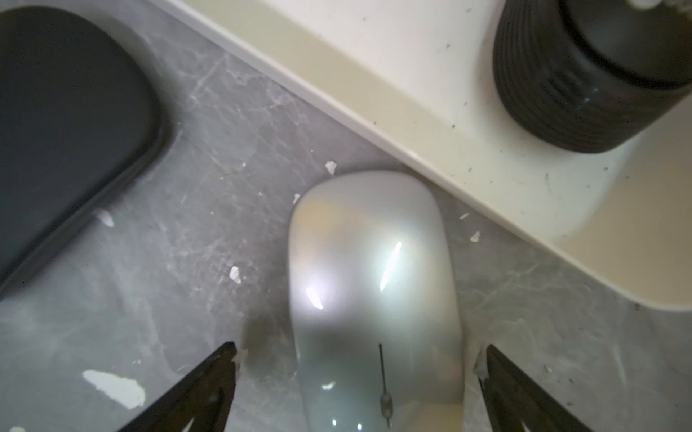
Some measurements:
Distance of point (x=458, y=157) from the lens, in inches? approximately 3.7 inches
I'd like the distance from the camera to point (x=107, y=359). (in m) approximately 0.099 meters
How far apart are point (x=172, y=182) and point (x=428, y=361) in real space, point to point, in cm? approximately 11.4 centimeters
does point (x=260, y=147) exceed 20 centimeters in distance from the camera no
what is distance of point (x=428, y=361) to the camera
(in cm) approximately 8.6 centimeters
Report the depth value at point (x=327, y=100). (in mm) approximately 89 millimeters
